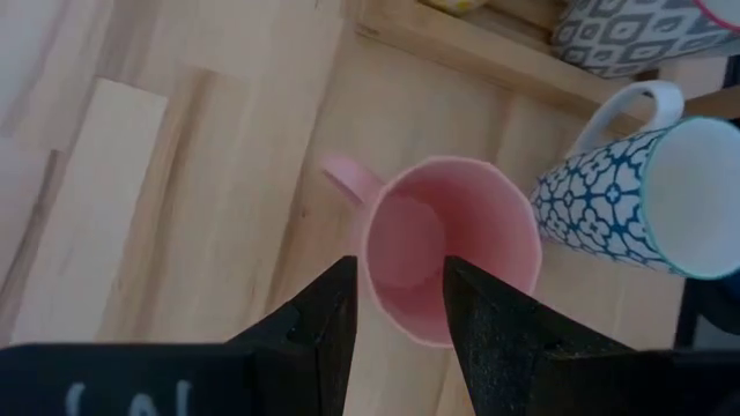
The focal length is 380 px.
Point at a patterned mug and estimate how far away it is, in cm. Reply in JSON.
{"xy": [636, 202], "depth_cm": 18.9}
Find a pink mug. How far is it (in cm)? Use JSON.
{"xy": [451, 209], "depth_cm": 24.4}
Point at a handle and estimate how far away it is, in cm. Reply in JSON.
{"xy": [664, 90], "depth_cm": 20.5}
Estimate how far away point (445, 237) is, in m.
0.266
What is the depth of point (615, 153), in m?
0.210
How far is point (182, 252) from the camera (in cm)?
24.0
